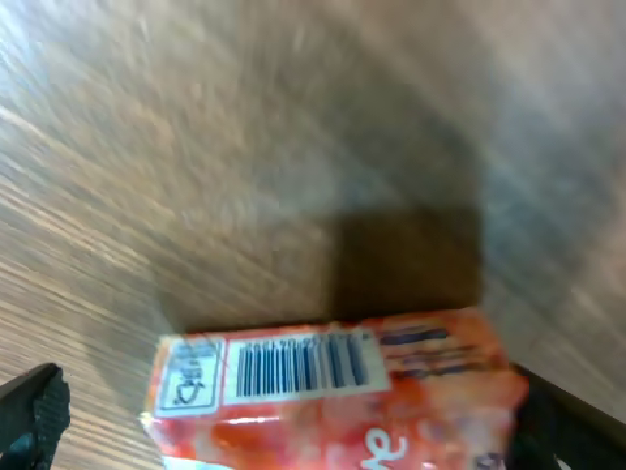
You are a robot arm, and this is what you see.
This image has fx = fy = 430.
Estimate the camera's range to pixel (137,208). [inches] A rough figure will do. 3 inches.
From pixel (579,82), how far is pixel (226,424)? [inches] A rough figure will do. 3 inches.
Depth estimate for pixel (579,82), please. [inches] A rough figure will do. 3 inches.
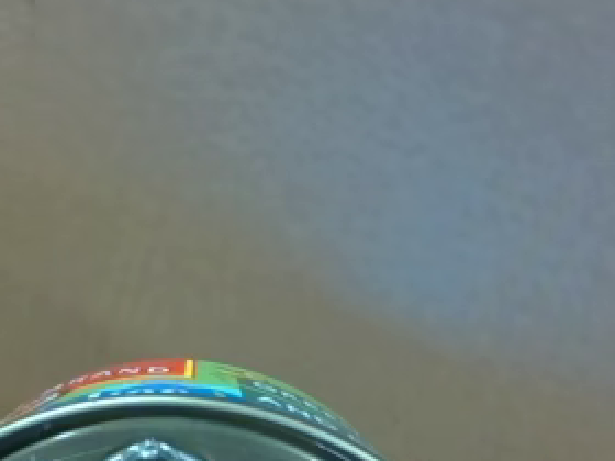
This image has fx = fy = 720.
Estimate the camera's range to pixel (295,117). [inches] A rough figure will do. 7 inches.
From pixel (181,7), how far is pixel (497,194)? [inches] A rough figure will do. 3 inches.
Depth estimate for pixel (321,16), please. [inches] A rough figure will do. 6 inches.
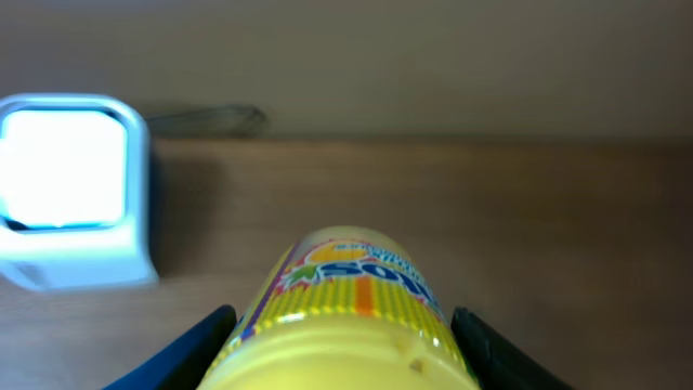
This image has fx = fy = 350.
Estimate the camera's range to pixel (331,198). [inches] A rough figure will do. 14 inches.
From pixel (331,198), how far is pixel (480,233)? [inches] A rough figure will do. 6 inches.
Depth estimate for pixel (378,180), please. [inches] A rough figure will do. 14 inches.
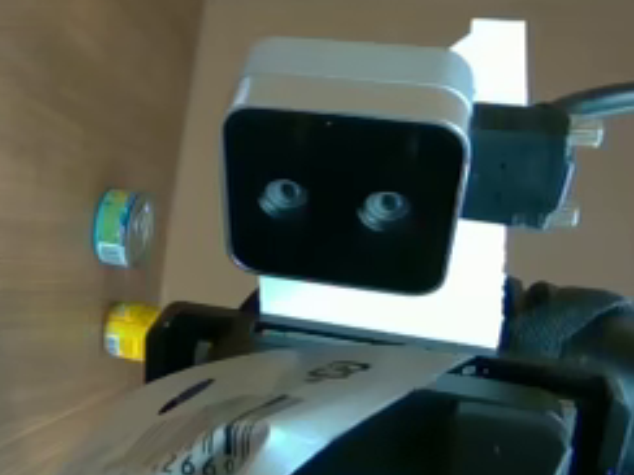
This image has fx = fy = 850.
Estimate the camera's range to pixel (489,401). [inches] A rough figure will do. 7 inches.
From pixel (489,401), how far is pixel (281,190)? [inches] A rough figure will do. 2 inches.
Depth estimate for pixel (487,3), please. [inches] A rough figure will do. 38 inches.
